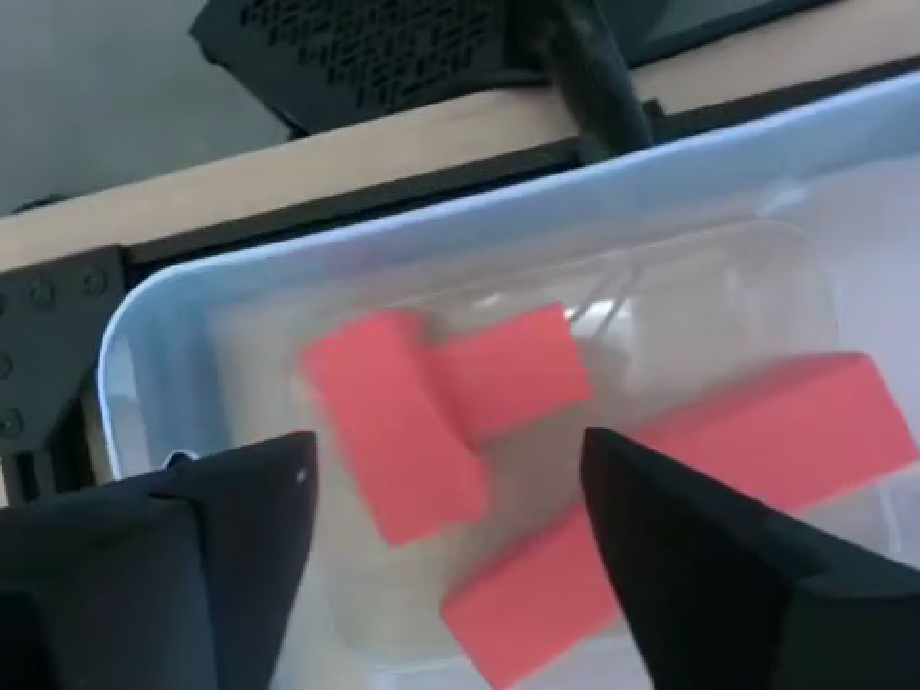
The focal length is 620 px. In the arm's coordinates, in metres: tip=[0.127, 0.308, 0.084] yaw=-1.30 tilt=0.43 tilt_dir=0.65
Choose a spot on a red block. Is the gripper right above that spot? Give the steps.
Red block: pixel (512, 374)
Going straight down, the gripper lands at: (472, 429)
Gap right in the picture ~ 0.012 m
Gap up in the picture ~ 0.016 m
Picture right, in the arm's axes = (cos(yaw), sin(yaw)) = (cos(-1.30), sin(-1.30)) = (0.267, -0.964)
Picture up, in the arm's axes = (-sin(yaw), cos(yaw)) = (0.964, 0.267)
Move = gap right * picture right + gap up * picture up = 0.012 * (0.267, -0.964) + 0.016 * (0.964, 0.267) = (0.019, -0.007) m
New position = tip + move = (0.127, 0.308) + (0.019, -0.007) = (0.146, 0.301) m
Distance to move = sqrt(0.019**2 + (-0.007)**2) = 0.02025 m
Lined up (within 0.02 m)? 0.02025 >= 0.02, so no
